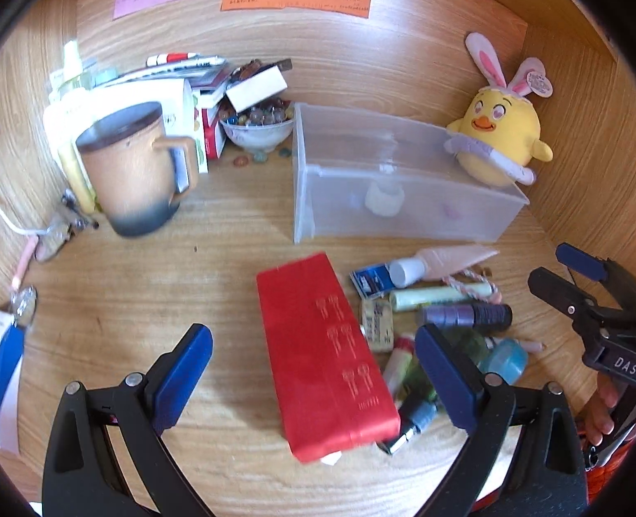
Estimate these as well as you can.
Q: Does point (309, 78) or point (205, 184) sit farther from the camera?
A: point (309, 78)
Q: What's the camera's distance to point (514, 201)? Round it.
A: 20cm
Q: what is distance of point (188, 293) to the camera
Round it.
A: 18cm
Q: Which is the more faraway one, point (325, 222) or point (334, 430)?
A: point (325, 222)
